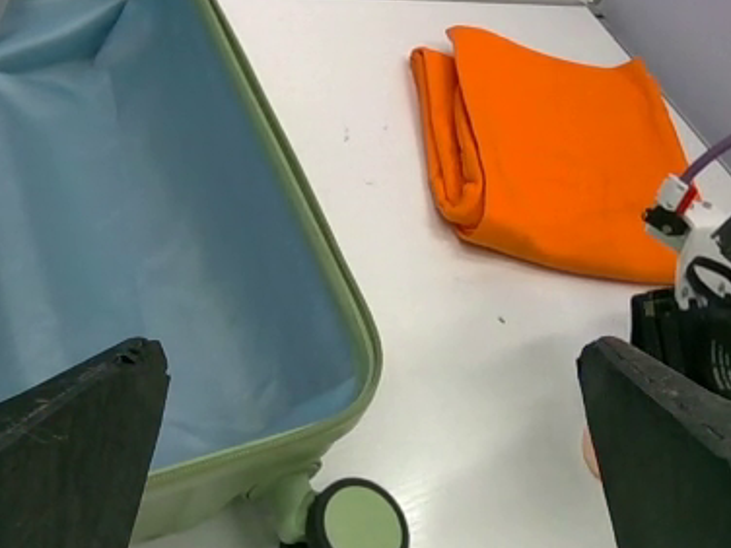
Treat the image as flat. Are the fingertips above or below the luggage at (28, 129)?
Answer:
Below.
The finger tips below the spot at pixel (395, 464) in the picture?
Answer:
No.
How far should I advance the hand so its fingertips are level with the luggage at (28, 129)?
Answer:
About 311 millimeters.
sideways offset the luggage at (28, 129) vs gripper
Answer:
Left by 245 millimeters.
